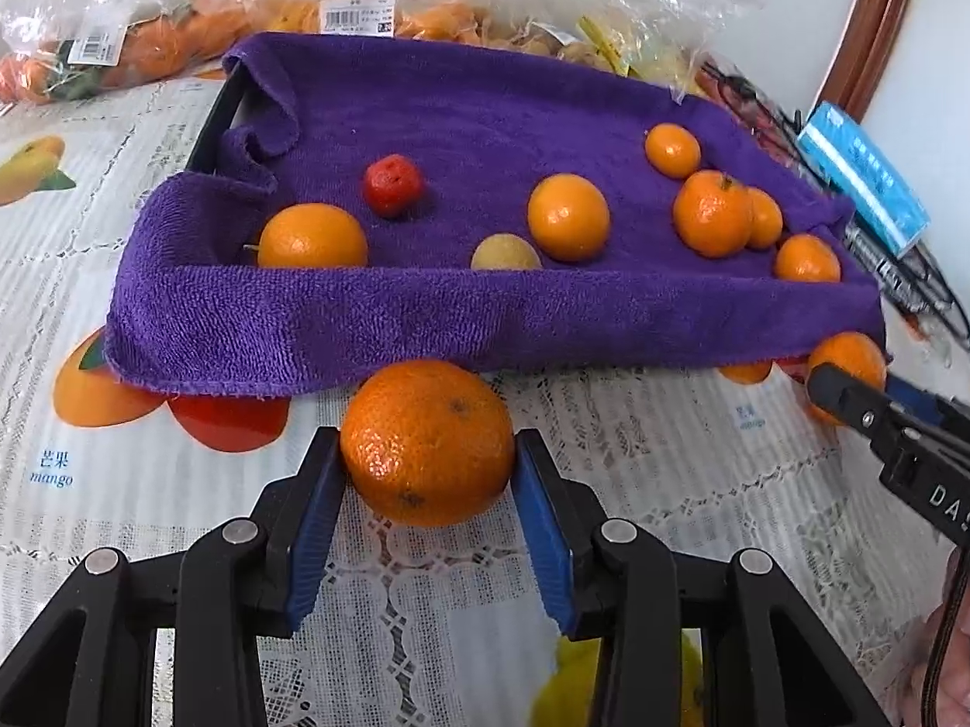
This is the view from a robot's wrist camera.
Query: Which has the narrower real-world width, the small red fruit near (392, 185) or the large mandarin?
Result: The small red fruit.
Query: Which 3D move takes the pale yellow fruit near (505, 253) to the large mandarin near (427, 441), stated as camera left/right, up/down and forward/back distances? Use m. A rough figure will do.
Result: 0.03m to the left / 0.05m down / 0.05m back.
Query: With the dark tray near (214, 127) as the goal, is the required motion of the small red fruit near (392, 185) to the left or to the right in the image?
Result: Left.
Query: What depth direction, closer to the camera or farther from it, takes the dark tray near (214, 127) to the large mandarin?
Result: Closer.
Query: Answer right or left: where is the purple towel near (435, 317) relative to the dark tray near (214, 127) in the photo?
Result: Right.
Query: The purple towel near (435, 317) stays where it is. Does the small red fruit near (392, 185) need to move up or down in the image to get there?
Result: Down.
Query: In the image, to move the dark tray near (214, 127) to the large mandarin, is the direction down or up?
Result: Down.
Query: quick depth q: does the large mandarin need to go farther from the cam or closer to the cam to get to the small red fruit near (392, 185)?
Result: Farther.
